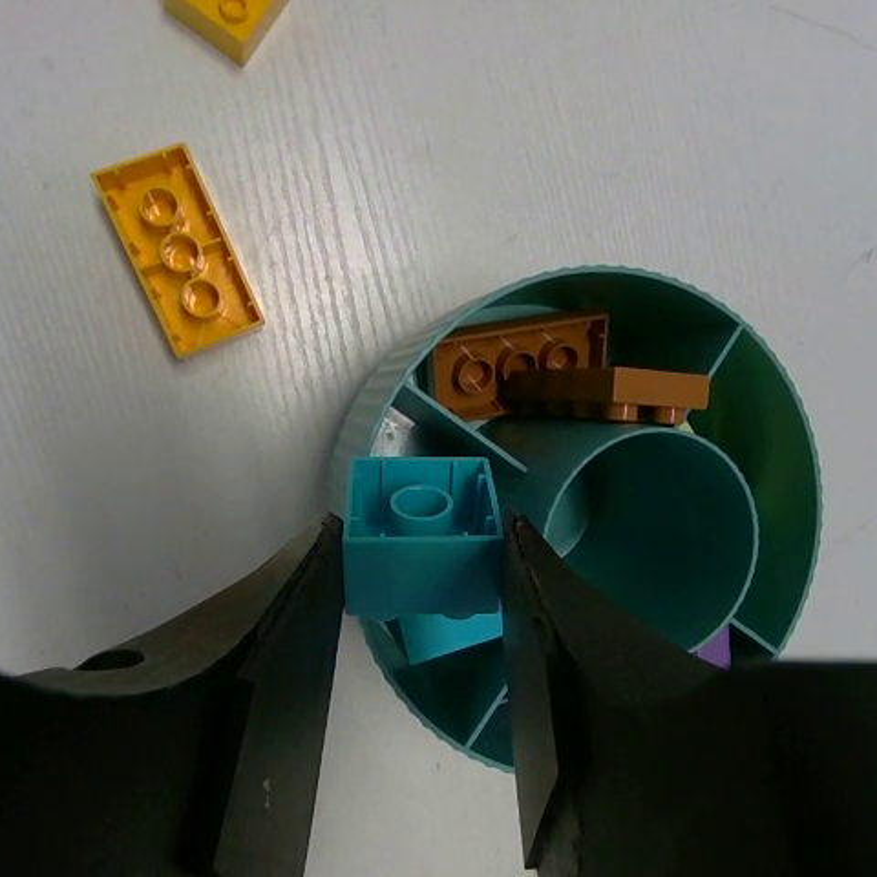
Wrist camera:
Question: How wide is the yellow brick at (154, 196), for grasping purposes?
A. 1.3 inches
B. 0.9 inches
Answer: A.

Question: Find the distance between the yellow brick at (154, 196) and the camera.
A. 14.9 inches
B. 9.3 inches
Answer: B.

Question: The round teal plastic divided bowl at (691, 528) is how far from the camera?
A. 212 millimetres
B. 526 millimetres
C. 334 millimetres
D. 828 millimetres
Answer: A.

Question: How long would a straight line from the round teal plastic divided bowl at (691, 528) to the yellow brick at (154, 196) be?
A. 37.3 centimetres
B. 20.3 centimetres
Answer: B.

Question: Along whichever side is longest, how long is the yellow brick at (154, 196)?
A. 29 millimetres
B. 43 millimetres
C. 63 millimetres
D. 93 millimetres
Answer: C.

